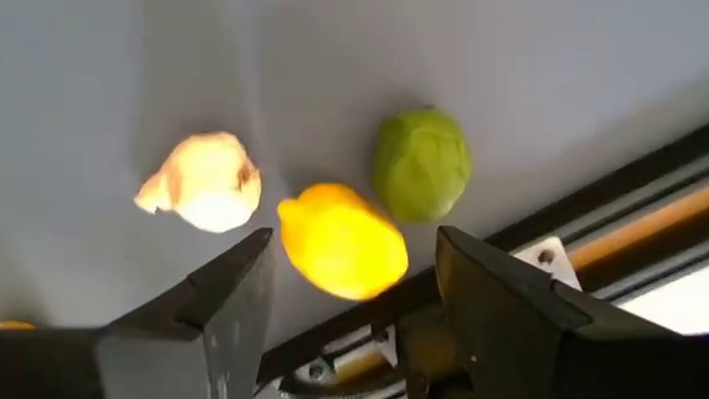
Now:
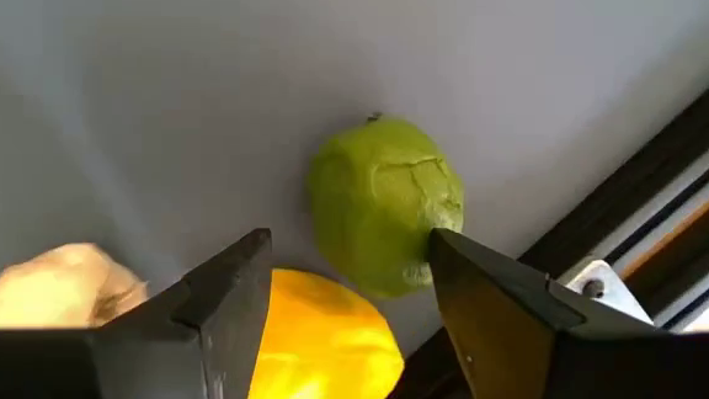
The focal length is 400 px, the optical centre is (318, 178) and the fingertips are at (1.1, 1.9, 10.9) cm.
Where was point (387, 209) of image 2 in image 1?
[416, 158]
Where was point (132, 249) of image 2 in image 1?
[256, 148]
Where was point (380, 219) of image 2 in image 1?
[411, 163]
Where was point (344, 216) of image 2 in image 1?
[390, 158]
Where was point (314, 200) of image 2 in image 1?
[378, 148]
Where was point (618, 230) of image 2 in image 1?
[582, 218]
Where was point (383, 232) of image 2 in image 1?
[411, 172]
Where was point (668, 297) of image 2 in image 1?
[609, 279]
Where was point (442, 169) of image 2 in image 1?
[459, 146]
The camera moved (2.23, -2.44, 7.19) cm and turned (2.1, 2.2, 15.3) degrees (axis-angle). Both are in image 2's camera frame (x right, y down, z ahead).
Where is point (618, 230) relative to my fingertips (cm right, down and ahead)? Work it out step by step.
Match in image 1: (582, 218)
Lens distortion: small
With the camera's turn undone = (582, 218) rotated by (-2.1, -2.2, -15.3) degrees = (564, 164)
Disparity in y = 164 - 230 = -66 px
Pixels from centre = 164 - 178 = -14 px
Depth = (focal length × move down - pixels from centre × move ahead) / disparity = (400 × (-2.44) - (-14) × 7.19) / (-66) = (-976 - (-100.66)) / (-66) = -875.34 / (-66) = 13.3 cm
Right of the camera = (x - centre x) × depth / focal length = (618 - 318) × 13.3 / 400 = 10.0 cm
Down from the camera = (y - centre y) × depth / focal length = (230 - 178) × 13.3 / 400 = 1.7 cm
Offset = (right, down, depth) - fingertips = (10.0, 1.7, 13.3) - (1.1, 1.9, 10.9) = (8.9, -0.2, 2.4) cm
Is that point where the fingertips would close? no
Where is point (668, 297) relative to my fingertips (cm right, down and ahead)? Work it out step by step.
Match in image 1: (609, 279)
Lens distortion: small
With the camera's turn undone = (609, 279) rotated by (-2.1, -2.2, -15.3) degrees = (606, 215)
Disparity in y = 215 - 297 = -82 px
Pixels from centre = 215 - 178 = 37 px
Depth = (focal length × move down - pixels from centre × move ahead) / disparity = (400 × (-2.44) - 37 × 7.19) / (-82) = (-976 - 266.03) / (-82) = -1242.03 / (-82) = 15.1 cm
Right of the camera ≈ 13.4 cm
Down from the camera ≈ 4.5 cm
Offset = (right, down, depth) - fingertips = (13.4, 4.5, 15.1) - (1.1, 1.9, 10.9) = (12.3, 2.6, 4.2) cm
Is that point where the fingertips would close? no
